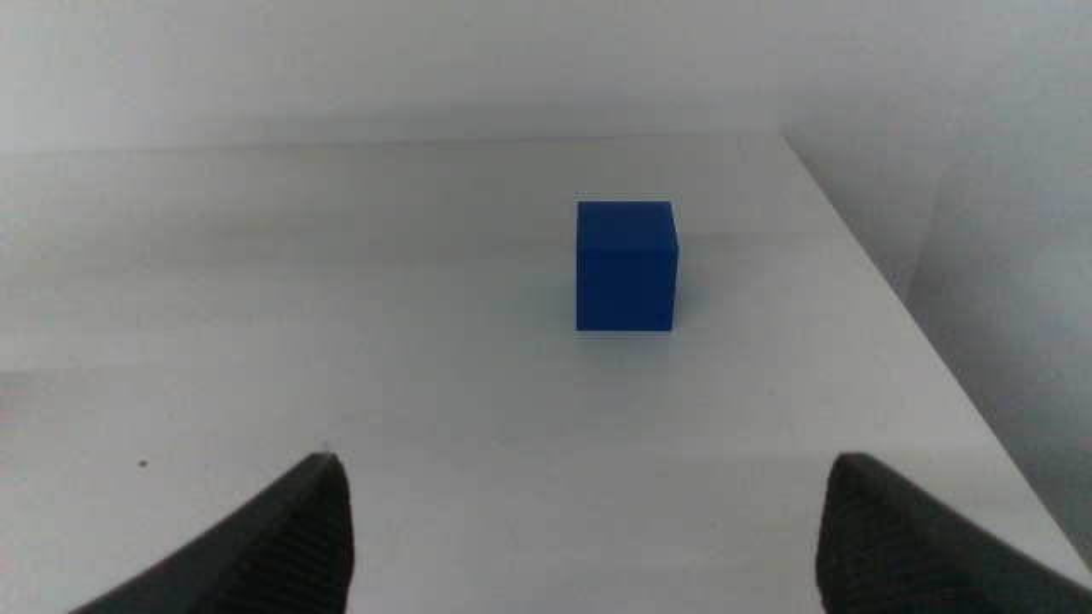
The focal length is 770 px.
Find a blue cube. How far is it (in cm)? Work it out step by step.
Pixel: (627, 265)
Opposite edges: (627, 202), (627, 330)
Size in pixels = 330 - 202 = 128 px
Real size ≈ 6.6 cm
Depth = focal length * real size / size in pixels = 770 * 6.6 / 128 = 39.7 cm
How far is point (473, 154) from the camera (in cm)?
58.5
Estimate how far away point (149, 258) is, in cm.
46.8
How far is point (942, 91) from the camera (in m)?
0.594
